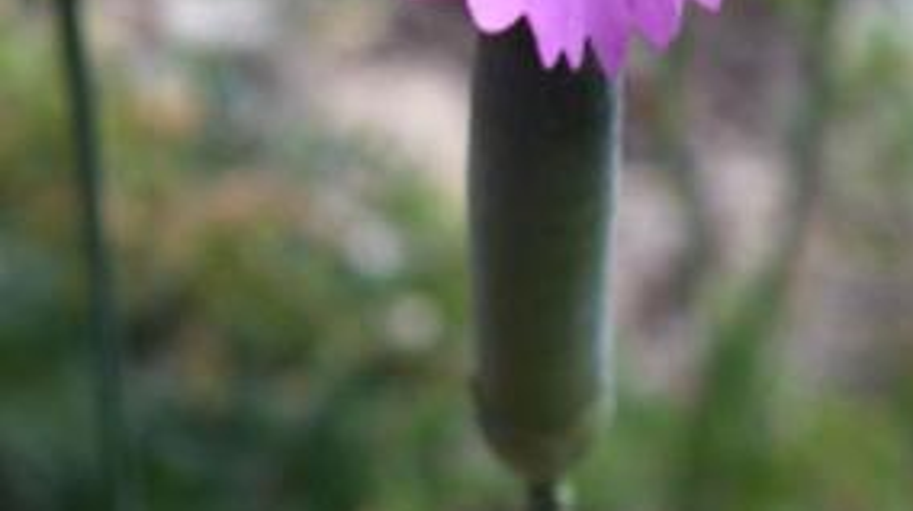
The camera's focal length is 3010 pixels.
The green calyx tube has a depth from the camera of 0.107 metres.
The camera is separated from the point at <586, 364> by 0.113 metres.
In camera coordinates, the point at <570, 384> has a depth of 0.112 metres.
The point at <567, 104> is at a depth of 0.103 metres.
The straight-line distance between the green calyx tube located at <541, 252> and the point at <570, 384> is 0.008 metres.
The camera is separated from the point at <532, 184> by 0.105 metres.
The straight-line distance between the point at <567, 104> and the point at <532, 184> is 0.004 metres.
